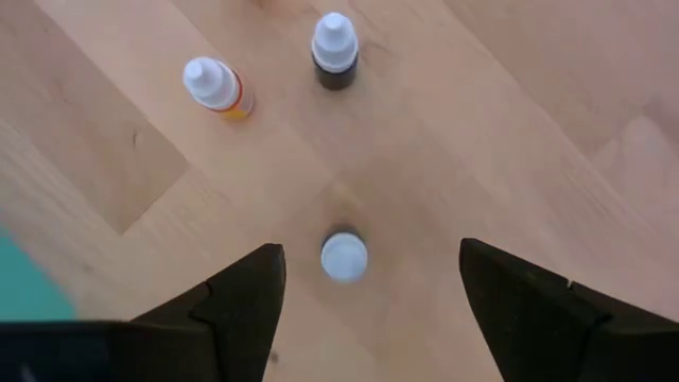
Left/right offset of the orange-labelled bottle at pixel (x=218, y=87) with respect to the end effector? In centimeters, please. My estimate is 5.5 cm to the left.
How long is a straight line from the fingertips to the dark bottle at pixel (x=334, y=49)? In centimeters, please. I'd put it at 7.2 cm.
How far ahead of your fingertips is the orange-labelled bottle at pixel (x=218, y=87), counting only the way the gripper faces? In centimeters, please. 3.1 cm along the approach axis.
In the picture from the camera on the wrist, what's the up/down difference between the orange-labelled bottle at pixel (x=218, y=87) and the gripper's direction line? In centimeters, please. Should be 4.8 cm up.
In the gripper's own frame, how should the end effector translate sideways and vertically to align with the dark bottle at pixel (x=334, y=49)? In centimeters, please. Move the gripper 1.3 cm to the left and 6.1 cm up.
